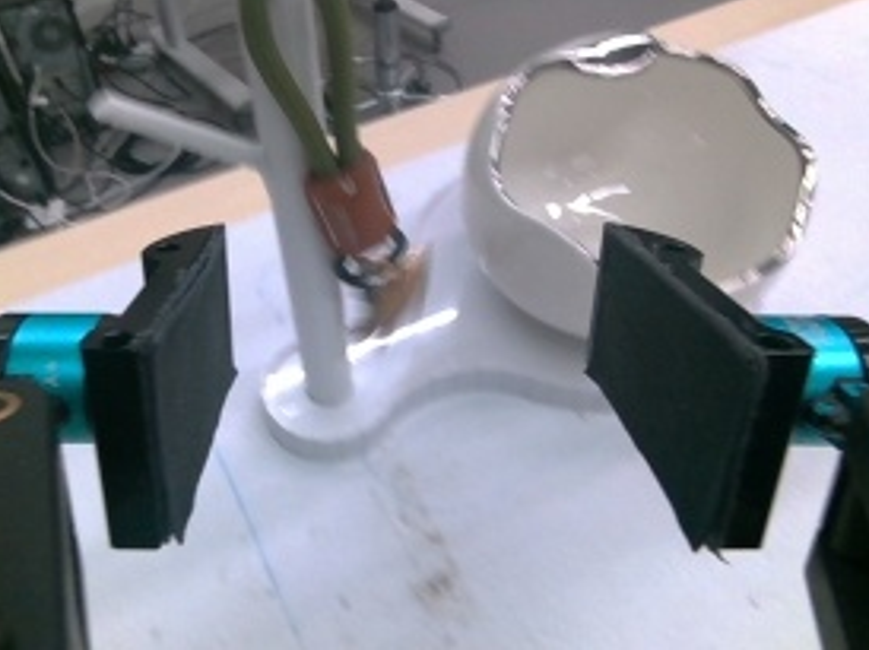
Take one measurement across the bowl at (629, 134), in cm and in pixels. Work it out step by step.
Actual span ≈ 14.7 cm
Edge pixels: (464, 221), (795, 131)
Span in pixels = √((795 - 464)² + (221 - 131)²) = 343 px
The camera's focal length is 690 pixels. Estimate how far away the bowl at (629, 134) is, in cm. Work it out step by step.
Depth = focal length × actual span / span in pixels = 690 × 14.7 / 343 = 29.6 cm
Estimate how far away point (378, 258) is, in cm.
21.9
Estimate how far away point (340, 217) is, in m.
0.21
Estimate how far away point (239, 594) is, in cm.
24.8
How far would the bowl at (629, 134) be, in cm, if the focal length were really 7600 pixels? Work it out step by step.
Depth = focal length × actual span / span in pixels = 7600 × 14.7 / 343 = 325.7 cm
